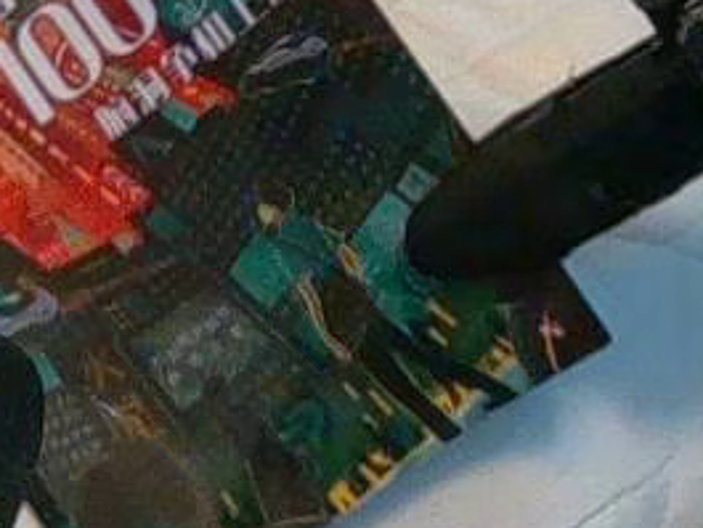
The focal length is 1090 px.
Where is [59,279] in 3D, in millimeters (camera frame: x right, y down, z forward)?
(-71, 4, 262)

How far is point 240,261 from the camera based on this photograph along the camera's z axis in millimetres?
251

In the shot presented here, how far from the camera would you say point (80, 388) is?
0.857 ft

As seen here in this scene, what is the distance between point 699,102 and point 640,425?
113 millimetres

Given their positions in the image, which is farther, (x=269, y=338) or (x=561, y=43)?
(x=561, y=43)

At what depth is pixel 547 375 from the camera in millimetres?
239

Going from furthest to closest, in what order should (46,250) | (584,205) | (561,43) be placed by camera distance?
(561,43)
(46,250)
(584,205)

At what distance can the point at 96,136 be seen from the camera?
25.7 cm

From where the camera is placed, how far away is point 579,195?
22.6cm

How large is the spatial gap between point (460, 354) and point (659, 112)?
2.58 inches

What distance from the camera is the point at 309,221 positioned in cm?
24.7

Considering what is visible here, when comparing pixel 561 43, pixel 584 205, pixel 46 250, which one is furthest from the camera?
pixel 561 43

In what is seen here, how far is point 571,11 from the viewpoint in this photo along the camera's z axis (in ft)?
1.271

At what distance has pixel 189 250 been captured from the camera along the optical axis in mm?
254

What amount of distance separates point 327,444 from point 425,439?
22 mm

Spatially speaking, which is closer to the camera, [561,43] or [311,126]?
[311,126]

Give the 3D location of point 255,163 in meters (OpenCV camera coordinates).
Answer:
(-0.022, -0.022, 0.249)

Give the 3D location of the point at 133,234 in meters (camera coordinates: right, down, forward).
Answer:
(-0.052, -0.006, 0.257)

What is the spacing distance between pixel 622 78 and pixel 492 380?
69mm

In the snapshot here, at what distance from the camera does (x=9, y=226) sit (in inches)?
10.40

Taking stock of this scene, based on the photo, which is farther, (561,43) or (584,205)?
(561,43)

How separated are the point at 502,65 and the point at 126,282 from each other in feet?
0.551

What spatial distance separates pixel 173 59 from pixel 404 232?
0.066 meters
